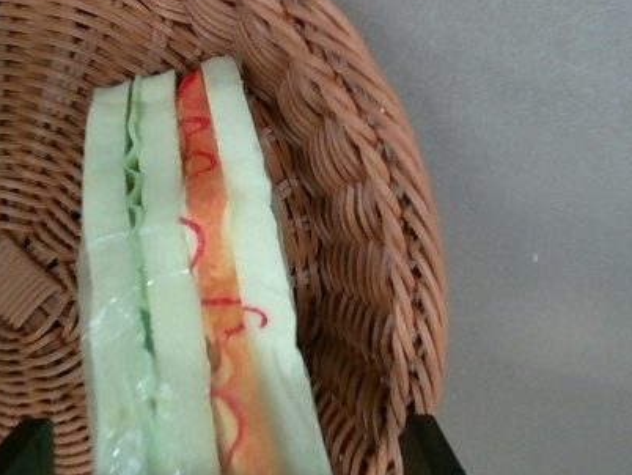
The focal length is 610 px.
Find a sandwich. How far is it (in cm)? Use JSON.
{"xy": [194, 316], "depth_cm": 13.9}
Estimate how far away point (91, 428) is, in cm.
13.3
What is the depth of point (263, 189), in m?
0.157
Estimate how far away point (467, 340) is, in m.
0.233
